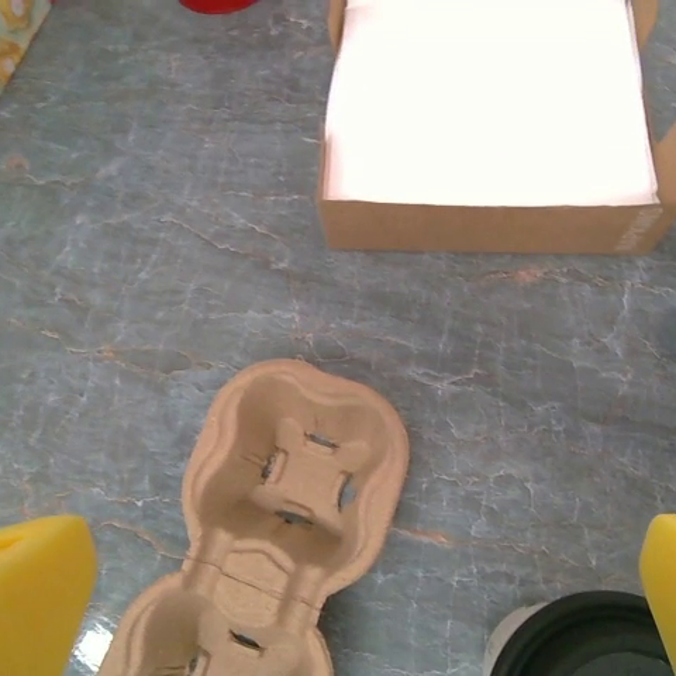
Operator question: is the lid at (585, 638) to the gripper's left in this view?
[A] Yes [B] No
[B] No
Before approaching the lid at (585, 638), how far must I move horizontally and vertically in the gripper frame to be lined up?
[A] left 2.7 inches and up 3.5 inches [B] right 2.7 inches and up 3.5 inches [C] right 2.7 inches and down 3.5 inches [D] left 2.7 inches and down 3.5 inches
[C] right 2.7 inches and down 3.5 inches
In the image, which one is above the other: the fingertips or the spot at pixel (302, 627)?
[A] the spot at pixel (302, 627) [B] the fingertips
[B] the fingertips
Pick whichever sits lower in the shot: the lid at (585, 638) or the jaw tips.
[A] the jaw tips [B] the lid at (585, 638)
[B] the lid at (585, 638)
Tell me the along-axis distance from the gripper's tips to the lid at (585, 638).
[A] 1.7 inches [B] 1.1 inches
[A] 1.7 inches
